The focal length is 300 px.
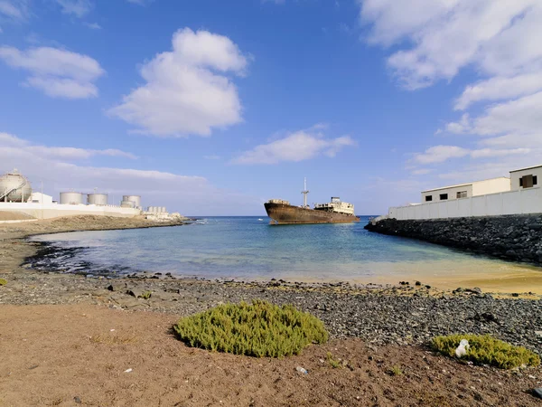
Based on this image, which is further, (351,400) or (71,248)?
(71,248)

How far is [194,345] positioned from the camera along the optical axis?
610 centimetres

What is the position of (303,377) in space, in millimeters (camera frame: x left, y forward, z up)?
(-548, 4910, -2889)

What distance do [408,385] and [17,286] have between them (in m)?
15.4

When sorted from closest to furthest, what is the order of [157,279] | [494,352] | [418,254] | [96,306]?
1. [494,352]
2. [96,306]
3. [157,279]
4. [418,254]

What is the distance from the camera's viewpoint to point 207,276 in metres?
18.5

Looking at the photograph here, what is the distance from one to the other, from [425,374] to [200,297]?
876 cm

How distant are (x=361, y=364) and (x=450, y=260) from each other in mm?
22398

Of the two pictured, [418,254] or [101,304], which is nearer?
[101,304]

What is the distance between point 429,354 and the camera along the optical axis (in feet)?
19.7

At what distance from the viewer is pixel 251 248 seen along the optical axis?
33812mm

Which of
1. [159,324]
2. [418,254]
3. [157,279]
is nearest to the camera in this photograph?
[159,324]

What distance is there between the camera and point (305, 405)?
4.08 meters

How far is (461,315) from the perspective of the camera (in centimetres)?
906

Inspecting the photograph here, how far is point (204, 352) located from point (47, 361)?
8.49 ft

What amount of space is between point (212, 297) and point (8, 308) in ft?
20.6

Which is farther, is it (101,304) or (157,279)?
(157,279)

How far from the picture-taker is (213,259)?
84.0 ft

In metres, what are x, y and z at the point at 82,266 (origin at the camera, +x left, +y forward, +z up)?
(13.49, 21.17, -4.50)

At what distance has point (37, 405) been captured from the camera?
3.61 meters

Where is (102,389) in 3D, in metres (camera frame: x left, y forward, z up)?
(2.37, 4.16, -2.61)

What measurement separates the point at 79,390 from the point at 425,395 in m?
4.95

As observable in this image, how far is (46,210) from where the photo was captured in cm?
6756
